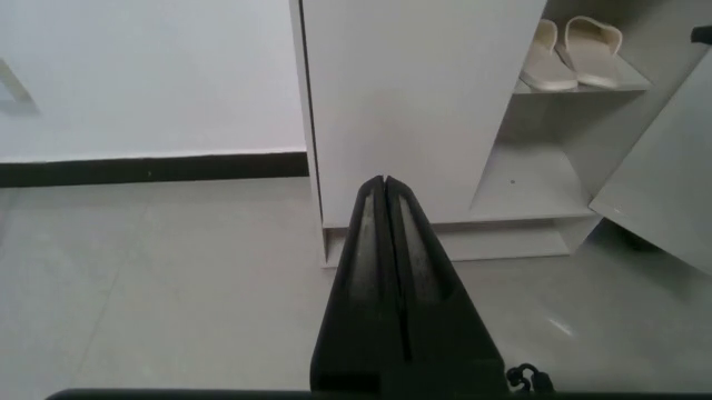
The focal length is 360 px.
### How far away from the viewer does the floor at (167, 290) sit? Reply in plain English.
Approximately 65.5 cm.

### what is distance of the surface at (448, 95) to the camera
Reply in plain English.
The camera is 41.6 cm from the surface at (448, 95).

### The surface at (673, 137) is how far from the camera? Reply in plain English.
Close to 46.4 cm.

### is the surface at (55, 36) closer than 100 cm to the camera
yes

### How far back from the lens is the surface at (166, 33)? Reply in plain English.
Looks like 59.1 cm.

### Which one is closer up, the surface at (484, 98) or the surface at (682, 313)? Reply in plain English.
Should be the surface at (484, 98).

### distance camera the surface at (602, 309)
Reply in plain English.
It's about 65.8 cm away.

